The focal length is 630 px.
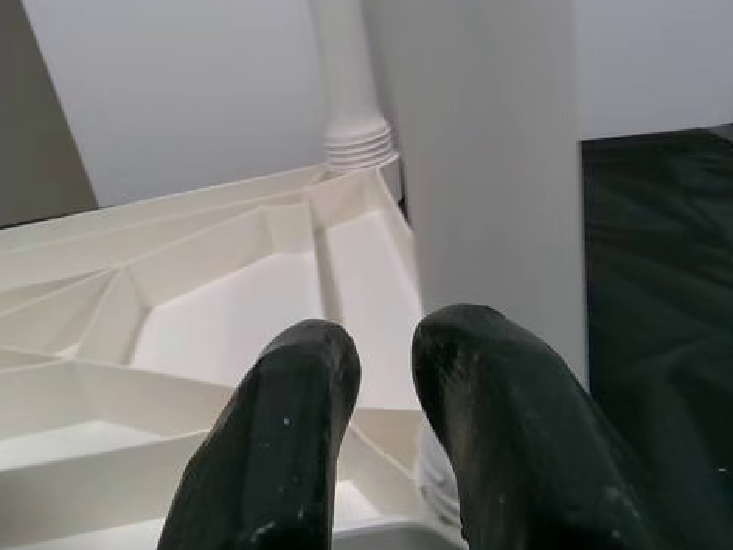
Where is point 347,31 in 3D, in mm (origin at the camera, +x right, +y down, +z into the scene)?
(-14, -177, 459)

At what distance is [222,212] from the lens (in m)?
0.378

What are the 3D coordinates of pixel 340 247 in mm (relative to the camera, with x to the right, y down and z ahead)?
(-15, -16, 371)

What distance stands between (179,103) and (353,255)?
0.268 meters

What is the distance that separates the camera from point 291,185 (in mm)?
408

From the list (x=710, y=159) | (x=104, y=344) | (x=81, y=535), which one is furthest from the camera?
(x=710, y=159)

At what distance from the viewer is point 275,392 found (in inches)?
2.78

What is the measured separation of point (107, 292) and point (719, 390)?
272mm

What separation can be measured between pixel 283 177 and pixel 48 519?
10.41 inches

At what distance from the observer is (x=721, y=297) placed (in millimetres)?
298

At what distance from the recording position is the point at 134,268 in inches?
13.35

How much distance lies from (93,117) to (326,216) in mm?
285

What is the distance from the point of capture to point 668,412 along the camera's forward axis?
9.07 inches

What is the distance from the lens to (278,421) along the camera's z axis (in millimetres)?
66

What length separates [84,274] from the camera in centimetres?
34.4

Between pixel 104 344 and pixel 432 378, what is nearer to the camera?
pixel 432 378

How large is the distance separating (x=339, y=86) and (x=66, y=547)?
0.366m

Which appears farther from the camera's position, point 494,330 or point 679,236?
point 679,236

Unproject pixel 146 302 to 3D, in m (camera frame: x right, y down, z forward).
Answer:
(-0.121, 0.015, 0.342)

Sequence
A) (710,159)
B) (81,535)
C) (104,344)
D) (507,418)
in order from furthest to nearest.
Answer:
(710,159)
(104,344)
(81,535)
(507,418)

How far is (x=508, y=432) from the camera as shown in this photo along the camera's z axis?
66 millimetres

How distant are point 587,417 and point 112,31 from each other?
554 millimetres

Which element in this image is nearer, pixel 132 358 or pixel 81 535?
pixel 81 535
